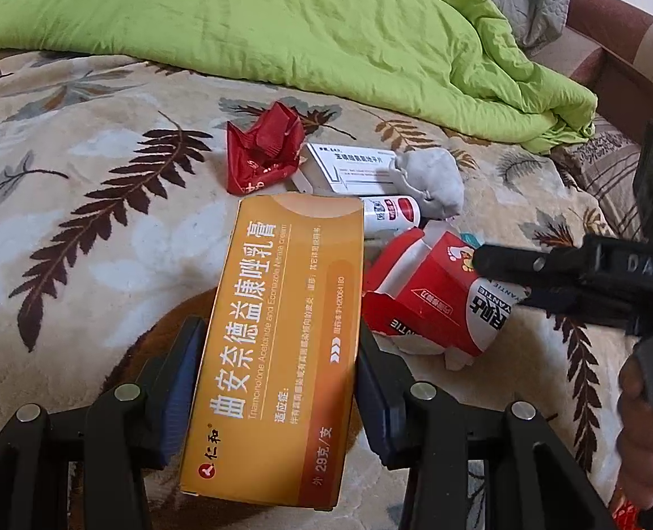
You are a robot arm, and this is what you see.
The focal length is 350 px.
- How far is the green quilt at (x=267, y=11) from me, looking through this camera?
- 39.8 cm
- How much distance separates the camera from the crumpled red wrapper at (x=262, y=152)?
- 25.7 cm
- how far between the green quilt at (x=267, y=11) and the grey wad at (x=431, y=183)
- 36.9 cm
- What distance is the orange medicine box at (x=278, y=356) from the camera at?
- 9.9 cm
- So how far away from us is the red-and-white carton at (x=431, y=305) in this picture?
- 17.8 cm
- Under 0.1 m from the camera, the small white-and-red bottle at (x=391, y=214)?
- no
